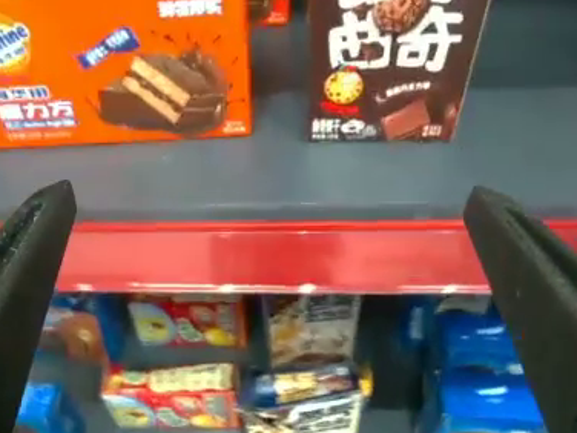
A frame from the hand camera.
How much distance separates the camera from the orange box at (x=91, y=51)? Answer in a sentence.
The orange box at (x=91, y=51) sits 28.0 cm from the camera.
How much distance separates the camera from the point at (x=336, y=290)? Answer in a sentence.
The point at (x=336, y=290) sits 28.6 cm from the camera.
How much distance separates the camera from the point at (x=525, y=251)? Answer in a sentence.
The point at (x=525, y=251) sits 10.7 cm from the camera.
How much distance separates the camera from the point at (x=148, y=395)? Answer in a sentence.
The point at (x=148, y=395) sits 54.9 cm from the camera.
